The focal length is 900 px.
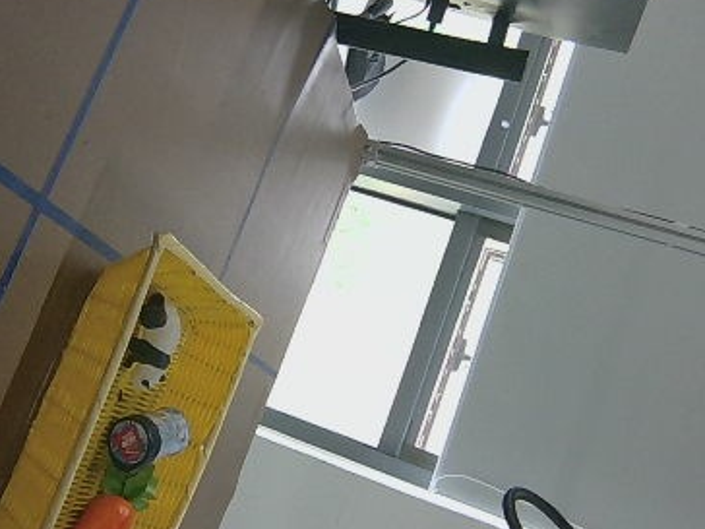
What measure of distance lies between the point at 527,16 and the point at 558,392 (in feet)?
4.94

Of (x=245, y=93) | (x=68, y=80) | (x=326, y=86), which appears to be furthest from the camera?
(x=326, y=86)

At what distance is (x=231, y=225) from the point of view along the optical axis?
97.0cm

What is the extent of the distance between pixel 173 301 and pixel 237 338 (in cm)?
9.8

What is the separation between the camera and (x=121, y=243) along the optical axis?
74.0 cm

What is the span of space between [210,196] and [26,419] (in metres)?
0.30

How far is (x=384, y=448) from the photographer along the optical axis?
2.66m

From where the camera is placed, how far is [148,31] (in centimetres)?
67.5

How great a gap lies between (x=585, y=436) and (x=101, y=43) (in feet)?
6.65

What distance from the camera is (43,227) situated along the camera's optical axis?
2.037 feet

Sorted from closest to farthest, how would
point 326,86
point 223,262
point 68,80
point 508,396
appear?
1. point 68,80
2. point 223,262
3. point 326,86
4. point 508,396

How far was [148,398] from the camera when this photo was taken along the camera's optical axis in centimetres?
87.2

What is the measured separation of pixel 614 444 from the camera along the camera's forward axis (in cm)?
237.8

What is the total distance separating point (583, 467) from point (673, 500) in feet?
0.73

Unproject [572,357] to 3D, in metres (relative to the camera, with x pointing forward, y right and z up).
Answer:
(2.449, 0.580, -0.247)

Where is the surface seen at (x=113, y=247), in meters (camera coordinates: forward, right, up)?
(0.730, -0.198, 0.014)

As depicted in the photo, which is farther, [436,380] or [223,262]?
[436,380]

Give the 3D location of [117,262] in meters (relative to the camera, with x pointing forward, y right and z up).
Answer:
(0.711, -0.189, 0.001)

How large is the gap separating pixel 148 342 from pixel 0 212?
0.771ft

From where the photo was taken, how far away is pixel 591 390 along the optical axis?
242.1 centimetres

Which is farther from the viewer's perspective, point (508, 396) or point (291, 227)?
point (508, 396)

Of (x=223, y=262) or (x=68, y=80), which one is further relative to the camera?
(x=223, y=262)

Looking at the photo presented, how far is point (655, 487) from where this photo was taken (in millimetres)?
2340
